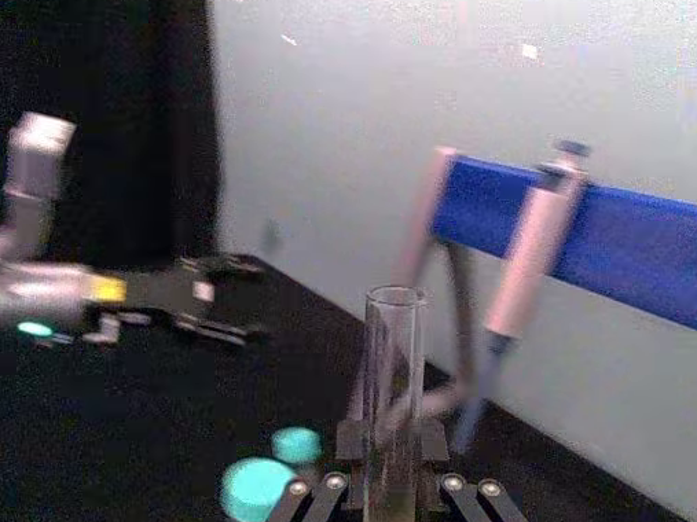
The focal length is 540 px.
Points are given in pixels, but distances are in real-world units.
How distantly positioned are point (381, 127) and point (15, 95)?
2.093 ft

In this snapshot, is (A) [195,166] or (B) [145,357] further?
(A) [195,166]

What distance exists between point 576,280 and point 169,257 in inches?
36.75

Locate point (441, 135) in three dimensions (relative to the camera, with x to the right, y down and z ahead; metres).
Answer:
(0.103, -0.139, 0.596)

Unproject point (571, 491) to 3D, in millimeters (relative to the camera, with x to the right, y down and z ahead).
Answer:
(191, 197, 453)

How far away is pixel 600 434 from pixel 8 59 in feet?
3.271

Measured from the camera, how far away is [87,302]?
43.3cm

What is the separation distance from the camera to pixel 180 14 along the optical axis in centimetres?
96.7

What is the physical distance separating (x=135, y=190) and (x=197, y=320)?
68.9cm

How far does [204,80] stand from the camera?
1.016m

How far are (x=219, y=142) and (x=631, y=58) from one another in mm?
799

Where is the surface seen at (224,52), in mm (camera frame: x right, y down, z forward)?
(-223, -376, 982)

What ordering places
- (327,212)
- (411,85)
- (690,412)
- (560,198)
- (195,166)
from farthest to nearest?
1. (195,166)
2. (327,212)
3. (411,85)
4. (690,412)
5. (560,198)

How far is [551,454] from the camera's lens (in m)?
0.498

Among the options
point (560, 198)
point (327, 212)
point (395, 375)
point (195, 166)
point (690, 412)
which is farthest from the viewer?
point (195, 166)

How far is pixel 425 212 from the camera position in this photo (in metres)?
0.458

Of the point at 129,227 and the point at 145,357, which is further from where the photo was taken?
the point at 129,227

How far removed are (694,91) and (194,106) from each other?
33.42 inches

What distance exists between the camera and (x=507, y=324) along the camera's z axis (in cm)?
36.0

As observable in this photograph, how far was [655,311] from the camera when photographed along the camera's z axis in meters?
0.314

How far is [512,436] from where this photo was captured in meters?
0.523

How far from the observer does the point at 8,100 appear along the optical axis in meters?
0.898

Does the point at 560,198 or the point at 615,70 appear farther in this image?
the point at 615,70
